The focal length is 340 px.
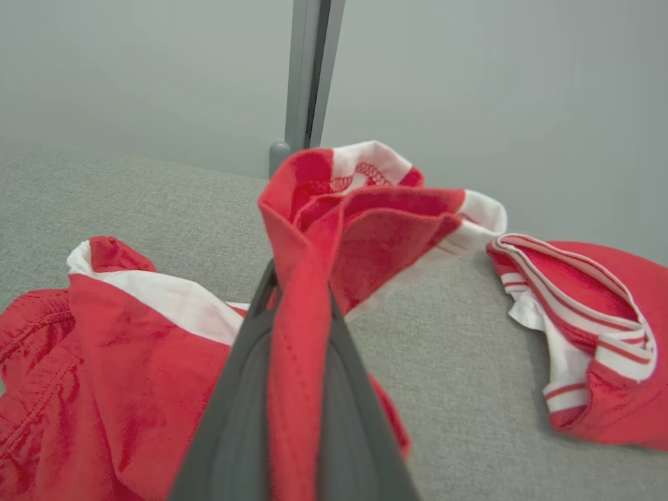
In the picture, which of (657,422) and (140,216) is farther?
(140,216)

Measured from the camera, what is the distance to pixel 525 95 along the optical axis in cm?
50.6

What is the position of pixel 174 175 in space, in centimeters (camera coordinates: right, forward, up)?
(-16.5, 33.7, 7.8)

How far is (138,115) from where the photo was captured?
1.936ft

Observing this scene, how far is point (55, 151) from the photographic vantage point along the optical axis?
0.335 meters

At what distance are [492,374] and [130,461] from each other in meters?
0.218

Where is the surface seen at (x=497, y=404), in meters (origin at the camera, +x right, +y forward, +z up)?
(0.103, 0.227, -0.097)

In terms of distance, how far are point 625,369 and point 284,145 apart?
532 mm

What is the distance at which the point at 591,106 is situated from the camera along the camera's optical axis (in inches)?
19.92

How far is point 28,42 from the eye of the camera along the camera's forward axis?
0.510 metres

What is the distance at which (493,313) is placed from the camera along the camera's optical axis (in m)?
0.278

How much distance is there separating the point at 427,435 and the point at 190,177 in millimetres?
305

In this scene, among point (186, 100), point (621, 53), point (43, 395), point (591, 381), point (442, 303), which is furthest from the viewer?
point (186, 100)

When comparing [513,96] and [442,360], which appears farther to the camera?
[513,96]

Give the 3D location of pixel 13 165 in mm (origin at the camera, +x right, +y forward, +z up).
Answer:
(-320, 303, 86)

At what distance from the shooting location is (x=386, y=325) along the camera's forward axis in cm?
24.9

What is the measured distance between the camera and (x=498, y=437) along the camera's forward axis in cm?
21.3

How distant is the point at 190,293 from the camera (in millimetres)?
192

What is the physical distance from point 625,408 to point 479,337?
3.34 inches

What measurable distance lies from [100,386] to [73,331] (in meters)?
0.050

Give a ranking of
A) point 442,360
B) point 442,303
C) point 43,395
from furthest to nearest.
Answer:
point 442,303 > point 442,360 > point 43,395

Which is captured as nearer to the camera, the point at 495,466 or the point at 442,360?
the point at 495,466

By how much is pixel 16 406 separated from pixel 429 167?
602mm
